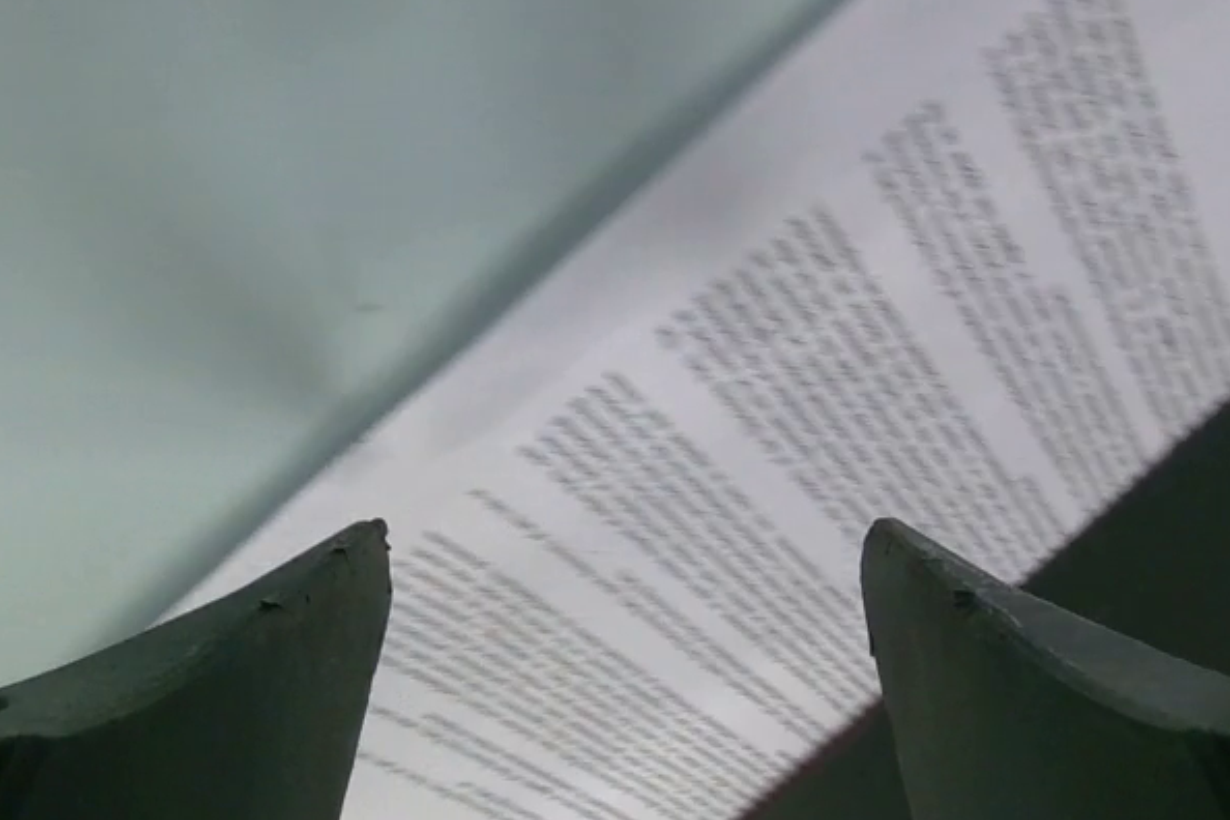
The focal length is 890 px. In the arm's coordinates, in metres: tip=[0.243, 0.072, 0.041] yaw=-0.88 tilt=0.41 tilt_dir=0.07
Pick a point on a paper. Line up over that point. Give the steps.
Paper: at (1117, 135)
Spot straight below the gripper: (580, 436)
Offset right in the image ~ 0.109 m
Offset up in the image ~ 0.053 m
Image right, in the arm's axes = (cos(yaw), sin(yaw)) = (cos(-0.88), sin(-0.88)) = (0.637, -0.771)
Image up, in the arm's axes = (-sin(yaw), cos(yaw)) = (0.771, 0.637)
Move = offset right * image right + offset up * image up = 0.109 * (0.637, -0.771) + 0.053 * (0.771, 0.637) = (0.110, -0.050) m
Target = tip + move = (0.243, 0.072) + (0.110, -0.050) = (0.353, 0.022) m
Distance to move = sqrt(0.110**2 + (-0.050)**2) = 0.121 m
Lined up already (within 0.02 m)? 0.121 >= 0.02, so no
